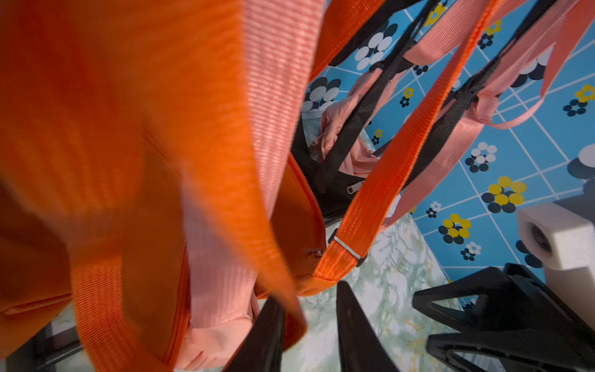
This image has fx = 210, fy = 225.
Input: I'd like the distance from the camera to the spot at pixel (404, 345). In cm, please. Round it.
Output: 48 centimetres
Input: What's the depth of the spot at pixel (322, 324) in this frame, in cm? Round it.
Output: 40 centimetres
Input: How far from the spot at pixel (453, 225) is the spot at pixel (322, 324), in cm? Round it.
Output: 53 centimetres
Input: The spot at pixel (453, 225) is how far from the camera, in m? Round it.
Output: 0.67 metres
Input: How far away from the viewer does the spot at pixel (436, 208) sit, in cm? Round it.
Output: 70 centimetres
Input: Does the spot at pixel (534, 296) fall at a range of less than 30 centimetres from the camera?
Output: Yes
